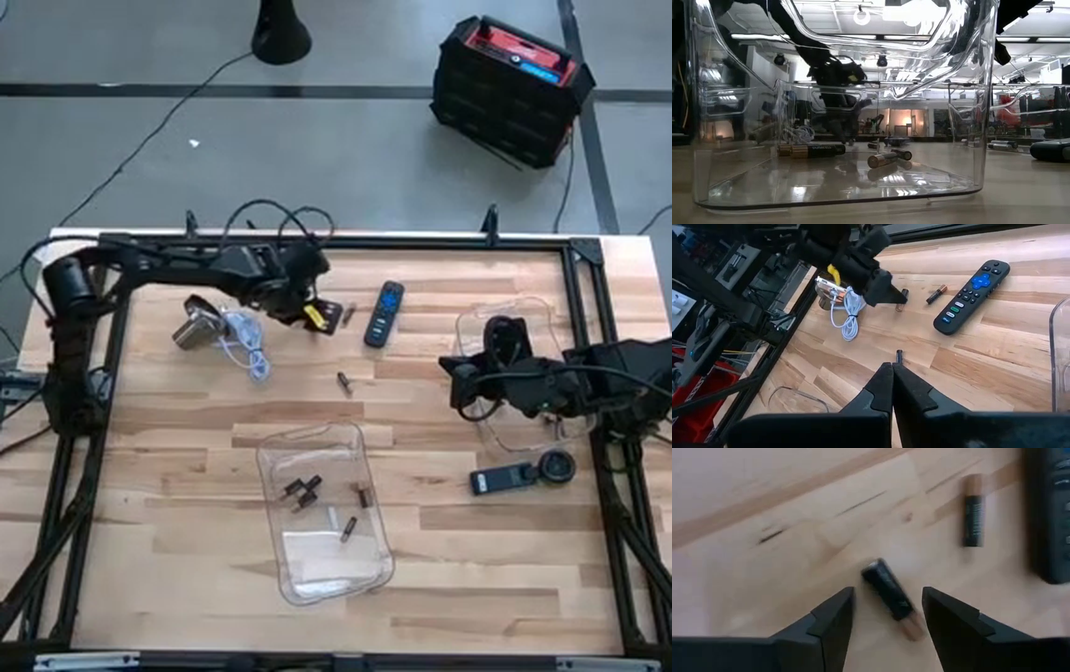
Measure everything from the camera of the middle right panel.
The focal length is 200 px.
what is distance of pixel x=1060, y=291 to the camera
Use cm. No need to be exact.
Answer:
26 centimetres.
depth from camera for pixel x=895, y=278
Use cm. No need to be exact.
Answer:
47 centimetres.
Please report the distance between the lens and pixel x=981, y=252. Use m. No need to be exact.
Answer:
0.36 metres.
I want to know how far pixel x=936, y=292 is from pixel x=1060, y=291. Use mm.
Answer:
170 millimetres.
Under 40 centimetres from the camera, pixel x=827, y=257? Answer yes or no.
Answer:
Yes.
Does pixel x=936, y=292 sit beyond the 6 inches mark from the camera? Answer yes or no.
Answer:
Yes.
